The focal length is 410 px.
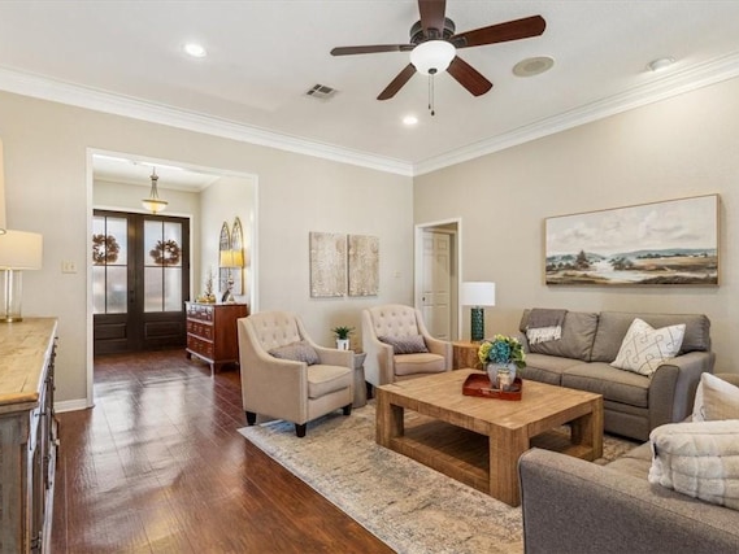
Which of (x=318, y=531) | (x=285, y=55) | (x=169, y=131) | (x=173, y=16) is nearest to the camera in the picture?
(x=318, y=531)

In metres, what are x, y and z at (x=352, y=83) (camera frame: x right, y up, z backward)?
(-0.16, 1.76, -3.70)

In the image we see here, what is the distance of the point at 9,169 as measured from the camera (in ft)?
11.3

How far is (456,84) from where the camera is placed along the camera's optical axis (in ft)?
12.2

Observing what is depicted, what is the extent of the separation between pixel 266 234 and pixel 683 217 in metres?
4.19

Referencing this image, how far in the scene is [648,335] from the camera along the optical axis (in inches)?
133

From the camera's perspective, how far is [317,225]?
542cm

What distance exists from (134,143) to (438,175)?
3896mm

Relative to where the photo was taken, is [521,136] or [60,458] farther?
[521,136]

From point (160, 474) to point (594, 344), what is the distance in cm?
370

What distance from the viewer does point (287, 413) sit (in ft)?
10.4

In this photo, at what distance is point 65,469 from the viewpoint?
2601 mm

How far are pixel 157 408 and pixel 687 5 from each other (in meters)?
5.25

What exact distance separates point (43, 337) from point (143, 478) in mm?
1105

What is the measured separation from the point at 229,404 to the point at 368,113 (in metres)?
3.35

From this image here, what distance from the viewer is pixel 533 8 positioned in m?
2.73

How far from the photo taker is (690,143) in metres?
3.65

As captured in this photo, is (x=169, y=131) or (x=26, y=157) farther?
(x=169, y=131)

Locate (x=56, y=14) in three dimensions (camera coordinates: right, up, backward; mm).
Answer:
(-2112, 1769, -2682)

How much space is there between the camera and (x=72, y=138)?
3.73 metres

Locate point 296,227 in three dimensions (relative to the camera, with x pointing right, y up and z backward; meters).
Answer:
(-0.94, 0.64, -5.22)

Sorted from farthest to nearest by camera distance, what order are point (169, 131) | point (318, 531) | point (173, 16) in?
1. point (169, 131)
2. point (173, 16)
3. point (318, 531)

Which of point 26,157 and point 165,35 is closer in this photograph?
point 165,35
